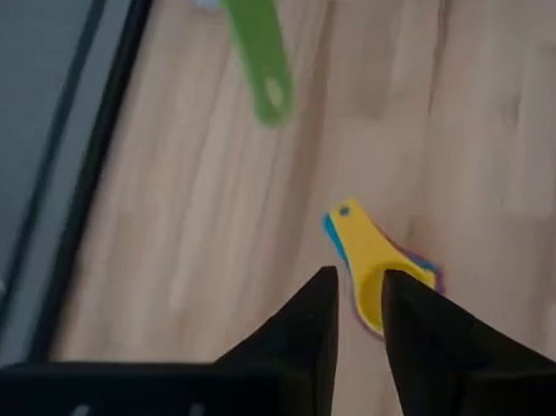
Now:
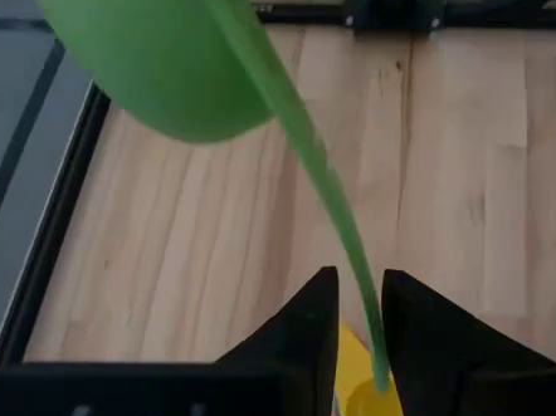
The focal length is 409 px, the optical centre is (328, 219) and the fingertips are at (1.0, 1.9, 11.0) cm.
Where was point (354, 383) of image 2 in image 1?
[370, 262]
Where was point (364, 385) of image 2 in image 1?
[381, 265]
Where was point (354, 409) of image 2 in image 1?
[369, 287]
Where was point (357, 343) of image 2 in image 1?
[376, 232]
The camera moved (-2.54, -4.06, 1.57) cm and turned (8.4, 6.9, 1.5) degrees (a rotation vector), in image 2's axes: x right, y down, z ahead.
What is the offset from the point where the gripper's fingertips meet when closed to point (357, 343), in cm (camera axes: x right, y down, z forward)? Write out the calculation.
Same point in image 1: (376, 232)
Lens distortion: small
Without the rotation = (376, 232) rotated by (-8.4, -6.9, -1.5) degrees = (328, 292)
Disparity in y = 292 - 343 = -51 px
Pixels from centre = 292 - 219 = 73 px
Depth = (focal length * move down - pixels from centre * move ahead) / disparity = (409 * (-4.06) - 73 * 1.57) / (-51) = (-1660.54 - 114.61) / (-51) = -1775.15 / (-51) = 34.8 cm
Right of the camera = (x - centre x) * depth / focal length = (357 - 328) * 34.8 / 409 = 2.5 cm
Down from the camera = (y - centre y) * depth / focal length = (343 - 219) * 34.8 / 409 = 10.6 cm
Offset = (right, down, depth) - fingertips = (2.5, 10.6, 34.8) - (1.0, 1.9, 11.0) = (1.5, 8.7, 23.8) cm
Between the fingers? no
